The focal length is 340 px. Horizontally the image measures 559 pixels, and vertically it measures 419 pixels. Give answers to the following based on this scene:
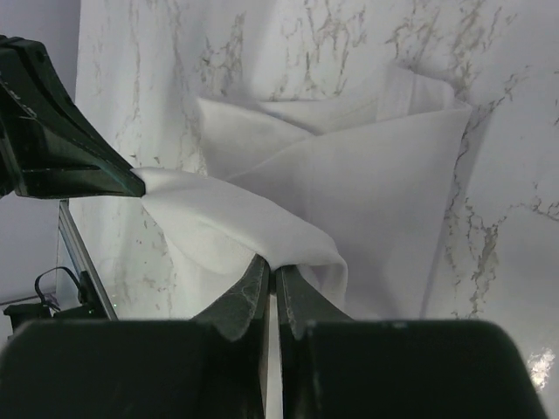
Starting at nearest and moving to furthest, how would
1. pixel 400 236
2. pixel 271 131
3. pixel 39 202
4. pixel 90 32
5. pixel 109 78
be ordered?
pixel 400 236 < pixel 271 131 < pixel 109 78 < pixel 90 32 < pixel 39 202

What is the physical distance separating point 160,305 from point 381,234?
327mm

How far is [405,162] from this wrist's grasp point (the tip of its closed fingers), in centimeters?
8.5

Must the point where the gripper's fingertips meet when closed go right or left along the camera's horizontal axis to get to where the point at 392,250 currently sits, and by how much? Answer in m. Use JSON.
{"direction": "right", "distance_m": 0.064}

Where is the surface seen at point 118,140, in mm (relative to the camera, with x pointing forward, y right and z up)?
(474, -223, 98)

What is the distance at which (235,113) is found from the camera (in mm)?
260

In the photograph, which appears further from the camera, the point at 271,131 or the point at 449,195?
the point at 271,131

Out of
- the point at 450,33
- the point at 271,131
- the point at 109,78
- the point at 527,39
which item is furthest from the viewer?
the point at 109,78

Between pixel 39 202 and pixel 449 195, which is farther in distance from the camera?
pixel 39 202

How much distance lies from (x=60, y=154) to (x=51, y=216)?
669 millimetres

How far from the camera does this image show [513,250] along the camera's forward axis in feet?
0.478

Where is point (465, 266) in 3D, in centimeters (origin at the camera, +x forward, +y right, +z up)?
(16.0, 8.9, -2.7)

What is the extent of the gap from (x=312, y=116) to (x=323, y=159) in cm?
3.1

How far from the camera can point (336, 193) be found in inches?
8.11

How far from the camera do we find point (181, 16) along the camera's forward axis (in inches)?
12.76

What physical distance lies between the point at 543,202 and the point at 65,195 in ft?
0.960

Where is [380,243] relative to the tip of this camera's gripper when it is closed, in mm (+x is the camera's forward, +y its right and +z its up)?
(40, 59, 3)

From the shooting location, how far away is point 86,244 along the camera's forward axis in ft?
2.137

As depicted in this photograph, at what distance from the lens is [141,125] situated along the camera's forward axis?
16.18 inches

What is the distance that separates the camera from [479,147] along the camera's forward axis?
152 millimetres

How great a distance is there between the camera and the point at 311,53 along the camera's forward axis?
21.5 cm

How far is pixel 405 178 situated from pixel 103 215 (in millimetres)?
514

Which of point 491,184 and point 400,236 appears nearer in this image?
point 491,184

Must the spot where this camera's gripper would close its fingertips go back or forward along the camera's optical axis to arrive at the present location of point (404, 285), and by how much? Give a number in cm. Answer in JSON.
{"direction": "forward", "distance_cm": 3.3}

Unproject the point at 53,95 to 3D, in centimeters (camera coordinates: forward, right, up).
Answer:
(23.5, -15.6, 8.0)

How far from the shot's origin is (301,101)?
224mm

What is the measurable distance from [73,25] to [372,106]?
2.093 feet
